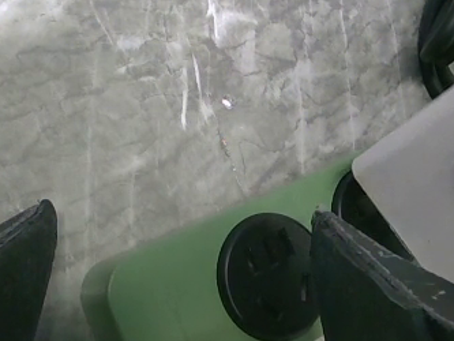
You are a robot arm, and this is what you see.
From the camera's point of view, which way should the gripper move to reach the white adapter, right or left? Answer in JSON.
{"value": "right"}
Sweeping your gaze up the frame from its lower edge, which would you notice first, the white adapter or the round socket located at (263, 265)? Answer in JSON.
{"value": "the round socket"}
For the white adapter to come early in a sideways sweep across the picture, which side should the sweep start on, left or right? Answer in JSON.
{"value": "right"}
